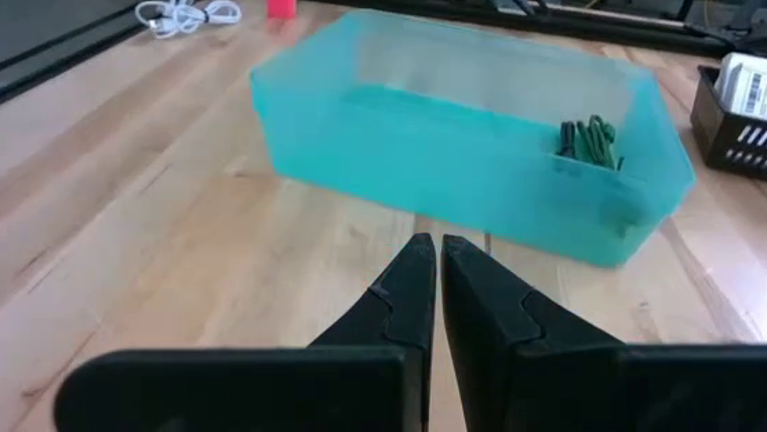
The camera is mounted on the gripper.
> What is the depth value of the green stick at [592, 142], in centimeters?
Its depth is about 34.9 centimeters.
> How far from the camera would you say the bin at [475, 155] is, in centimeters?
The camera is 24.2 centimeters from the bin at [475, 155].
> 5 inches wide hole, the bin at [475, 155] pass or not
no
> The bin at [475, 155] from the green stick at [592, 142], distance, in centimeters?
Close to 15.3 centimeters.
